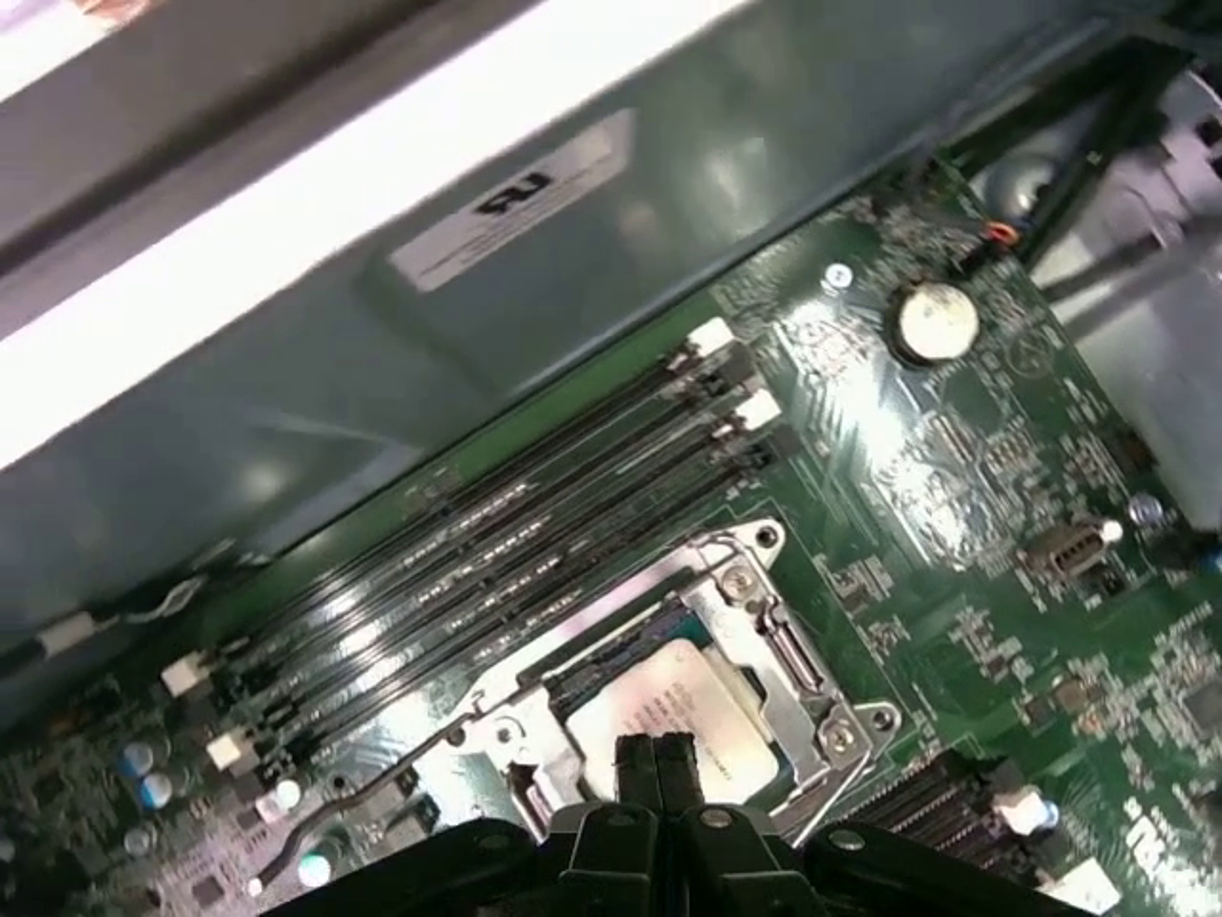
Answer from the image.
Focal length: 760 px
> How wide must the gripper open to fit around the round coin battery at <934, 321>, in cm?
2.3
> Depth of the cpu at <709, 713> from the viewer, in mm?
187
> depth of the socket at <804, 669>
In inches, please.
7.5
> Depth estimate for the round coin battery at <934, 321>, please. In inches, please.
7.6
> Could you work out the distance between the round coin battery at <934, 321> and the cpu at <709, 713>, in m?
0.114
